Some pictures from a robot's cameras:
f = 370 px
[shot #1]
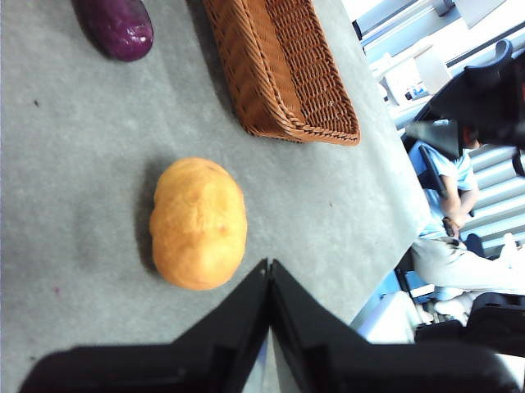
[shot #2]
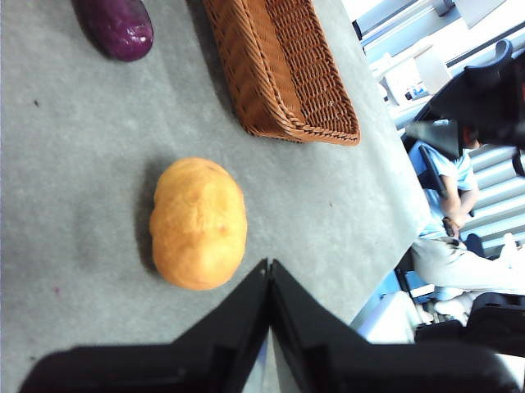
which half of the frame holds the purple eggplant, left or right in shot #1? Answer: Left.
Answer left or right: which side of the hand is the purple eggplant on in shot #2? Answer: Left.
